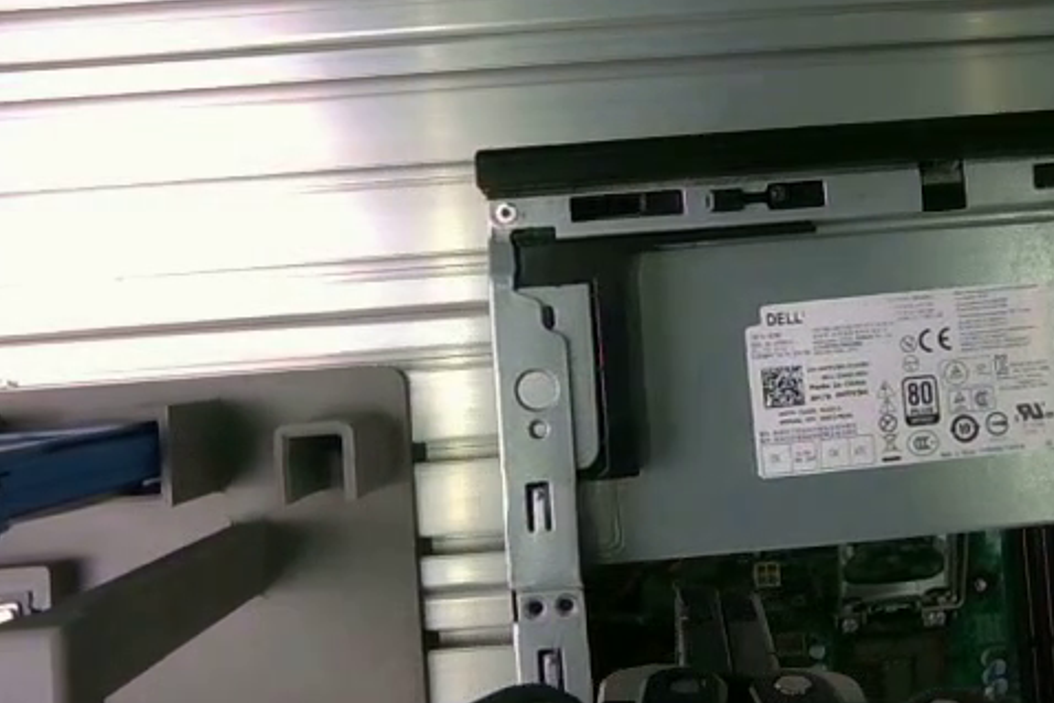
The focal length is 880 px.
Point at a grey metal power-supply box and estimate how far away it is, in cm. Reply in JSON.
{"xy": [836, 384], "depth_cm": 21.7}
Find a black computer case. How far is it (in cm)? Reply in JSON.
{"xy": [922, 153], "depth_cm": 20.9}
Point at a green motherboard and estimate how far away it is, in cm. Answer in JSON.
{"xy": [922, 587], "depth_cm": 34.9}
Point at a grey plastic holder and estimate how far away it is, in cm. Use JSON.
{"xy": [283, 582], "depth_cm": 36.2}
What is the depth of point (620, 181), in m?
0.208
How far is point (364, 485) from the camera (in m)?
0.337
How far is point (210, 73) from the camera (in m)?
0.376
